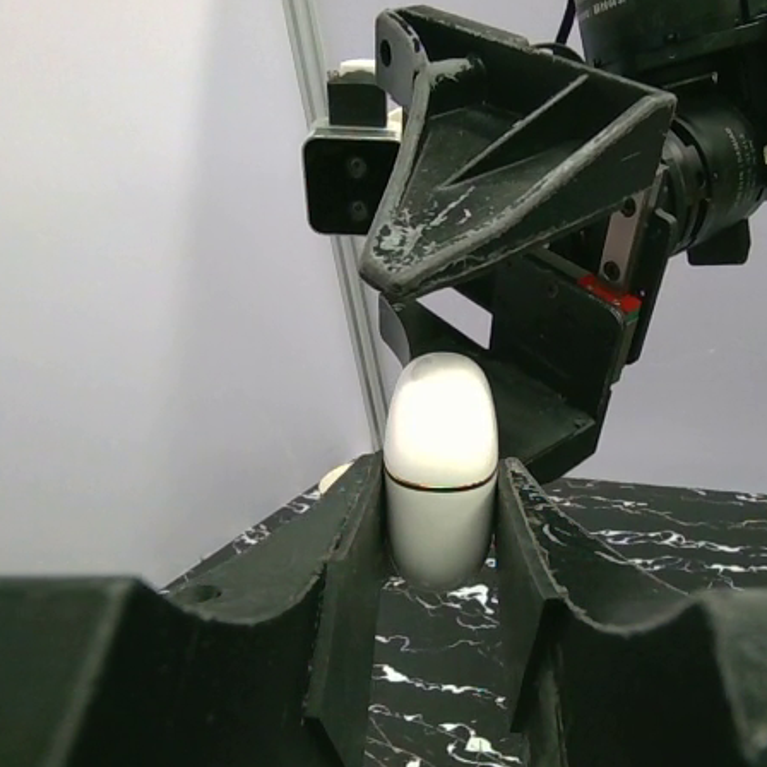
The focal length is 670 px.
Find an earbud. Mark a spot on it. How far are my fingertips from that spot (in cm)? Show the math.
Where the fingertips would meet: pixel (437, 476), depth ≈ 14.9 cm
Earbud: pixel (440, 427), depth ≈ 12.5 cm
Forward = object depth - fingertip depth = 12.5 - 14.9 = -2.4 cm
Right of the fingertips ≈ 0.1 cm
Down from the fingertips ≈ -1.2 cm
Straight-line distance = √(forward² + right² + down²) = √((-2.4)² + 0.1² + (-1.2)²) = 2.7 cm
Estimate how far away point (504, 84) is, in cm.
17.7
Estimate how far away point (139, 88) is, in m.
0.717
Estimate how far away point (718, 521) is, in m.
0.709
